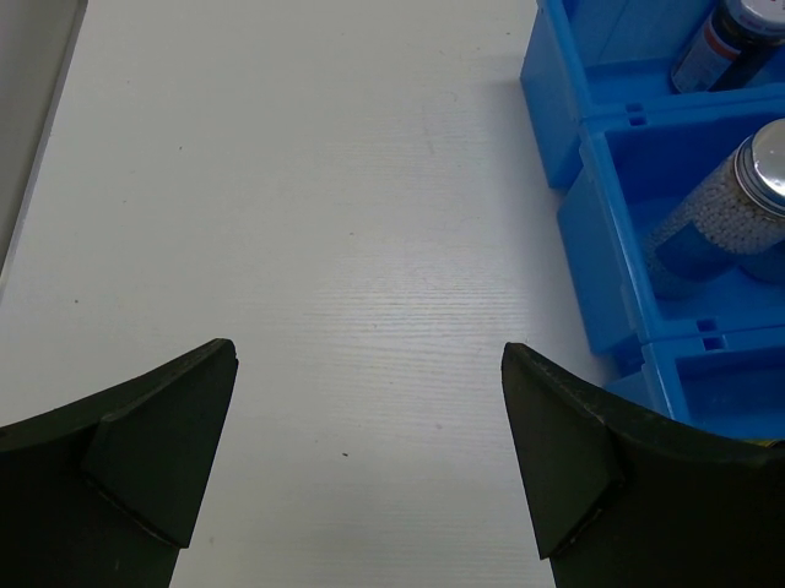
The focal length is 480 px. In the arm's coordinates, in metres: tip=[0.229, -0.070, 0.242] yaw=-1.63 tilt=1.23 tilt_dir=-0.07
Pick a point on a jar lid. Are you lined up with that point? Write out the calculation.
Jar lid: at (762, 153)
Where the gripper would land, going straight down: (377, 423)
Error right in the image ≈ 0.213 m
Error up in the image ≈ 0.129 m
Image right, in the arm's axes = (cos(yaw), sin(yaw)) = (cos(-1.63), sin(-1.63)) = (-0.059, -0.998)
Image up, in the arm's axes = (-sin(yaw), cos(yaw)) = (0.998, -0.059)
Move = error right × image right + error up × image up = 0.213 × (-0.059, -0.998) + 0.129 × (0.998, -0.059) = (0.116, -0.220) m
New position = tip + move = (0.229, -0.070) + (0.116, -0.220) = (0.345, -0.290) m
Length of the move = √(0.116² + (-0.220)²) = 0.249 m
Lined up (within 0.02 m)? 0.249 ≥ 0.02, so no
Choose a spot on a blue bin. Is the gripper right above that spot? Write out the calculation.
Blue bin: at (601, 55)
Where the gripper would land, going straight down: (377, 423)
Error right in the image ≈ 0.211 m
Error up in the image ≈ 0.336 m
Image right, in the arm's axes = (cos(yaw), sin(yaw)) = (cos(-1.63), sin(-1.63)) = (-0.059, -0.998)
Image up, in the arm's axes = (-sin(yaw), cos(yaw)) = (0.998, -0.059)
Move = error right × image right + error up × image up = 0.211 × (-0.059, -0.998) + 0.336 × (0.998, -0.059) = (0.323, -0.230) m
New position = tip + move = (0.229, -0.070) + (0.323, -0.230) = (0.552, -0.300) m
Length of the move = √(0.323² + (-0.230)²) = 0.397 m
Lined up (within 0.02 m)? 0.397 ≥ 0.02, so no
